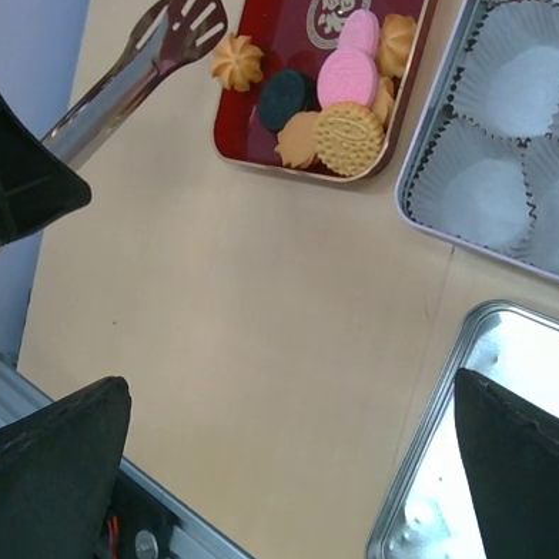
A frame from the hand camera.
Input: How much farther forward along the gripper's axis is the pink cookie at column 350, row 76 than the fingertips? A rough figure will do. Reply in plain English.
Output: 25 cm more.
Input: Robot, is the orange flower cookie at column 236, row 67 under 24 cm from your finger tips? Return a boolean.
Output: false
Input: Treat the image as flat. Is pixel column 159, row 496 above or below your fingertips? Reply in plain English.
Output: Pixel column 159, row 496 appears below the fingertips in the image.
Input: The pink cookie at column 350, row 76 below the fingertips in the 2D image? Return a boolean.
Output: False.
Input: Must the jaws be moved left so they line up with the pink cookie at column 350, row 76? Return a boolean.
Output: false
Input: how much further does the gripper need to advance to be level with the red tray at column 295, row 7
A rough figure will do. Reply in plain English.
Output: Approx. 37 cm.
